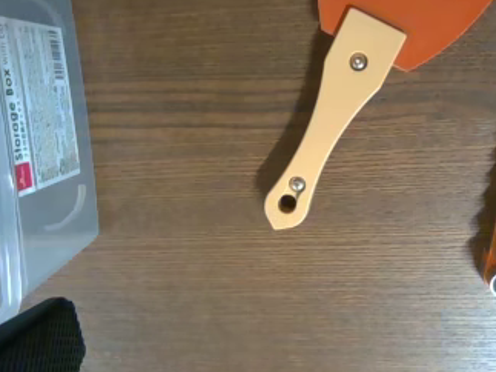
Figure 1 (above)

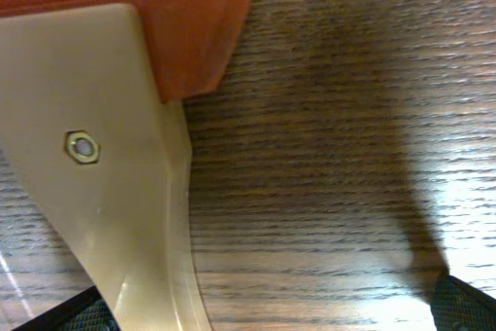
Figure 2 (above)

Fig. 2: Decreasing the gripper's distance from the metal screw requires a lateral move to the left.
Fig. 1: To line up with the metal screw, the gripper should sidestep right.
